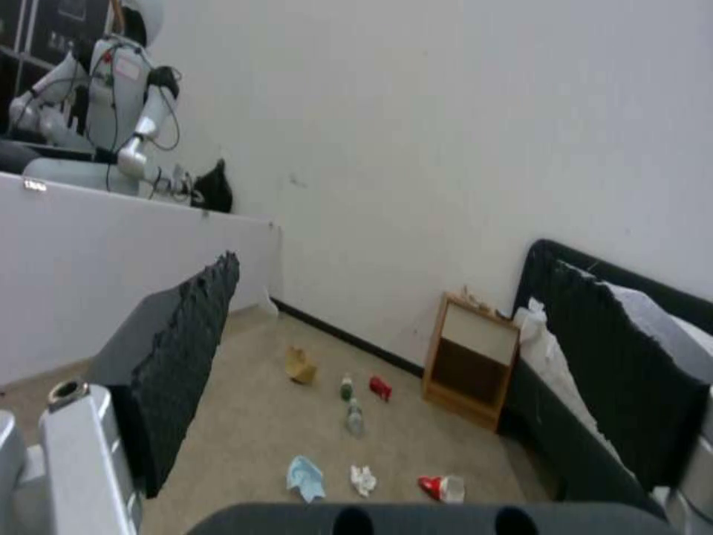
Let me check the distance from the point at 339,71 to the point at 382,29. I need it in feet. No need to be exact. approx. 1 foot
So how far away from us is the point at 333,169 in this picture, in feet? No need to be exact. approx. 8 feet
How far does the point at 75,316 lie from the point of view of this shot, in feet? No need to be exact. approx. 3 feet
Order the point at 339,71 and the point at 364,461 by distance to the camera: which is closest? the point at 364,461
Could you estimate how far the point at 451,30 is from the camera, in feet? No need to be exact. approx. 7 feet
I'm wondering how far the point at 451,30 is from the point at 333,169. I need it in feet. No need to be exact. approx. 3 feet
